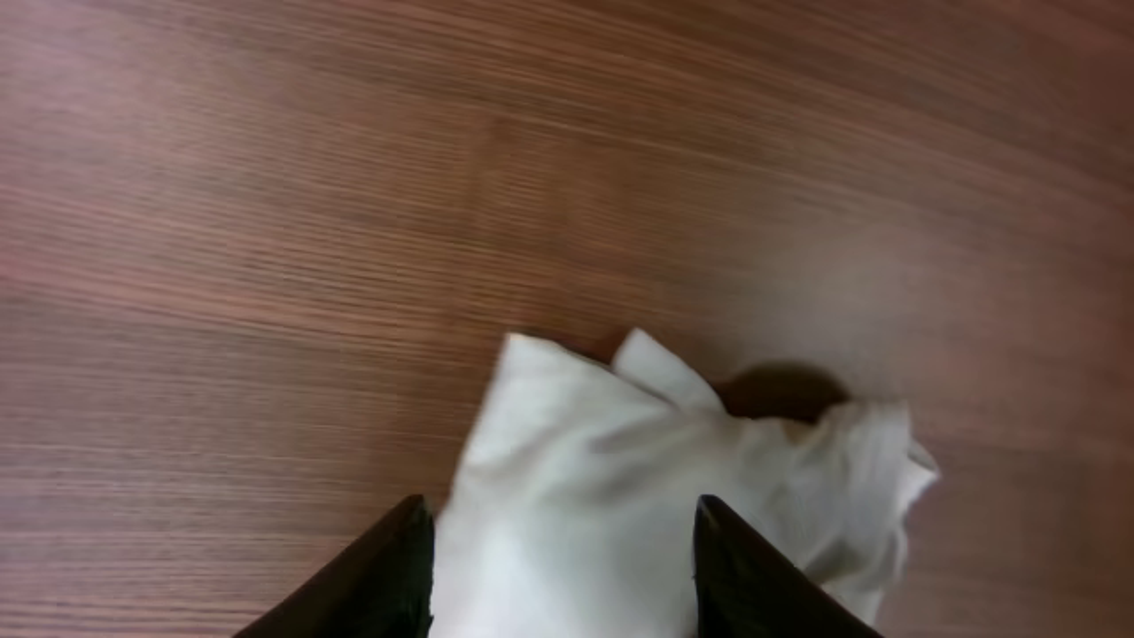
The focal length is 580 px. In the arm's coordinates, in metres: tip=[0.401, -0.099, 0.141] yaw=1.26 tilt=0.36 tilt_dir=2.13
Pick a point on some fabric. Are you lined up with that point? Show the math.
Fabric: at (599, 449)
Going straight down, the gripper lands at: (481, 335)
Error right in the image ≈ 0.050 m
Error up in the image ≈ -0.051 m
Image right, in the arm's axes = (cos(yaw), sin(yaw)) = (cos(1.26), sin(1.26)) = (0.306, 0.952)
Image up, in the arm's axes = (-sin(yaw), cos(yaw)) = (-0.952, 0.306)
Move = error right · image right + error up · image up = 0.050 · (0.306, 0.952) + (-0.051) · (-0.952, 0.306) = (0.064, 0.032) m
New position = tip + move = (0.401, -0.099) + (0.064, 0.032) = (0.465, -0.067) m
Distance to move = √(0.064² + 0.032²) = 0.072 m
Lined up (within 0.02 m)? 0.072 ≥ 0.02, so no
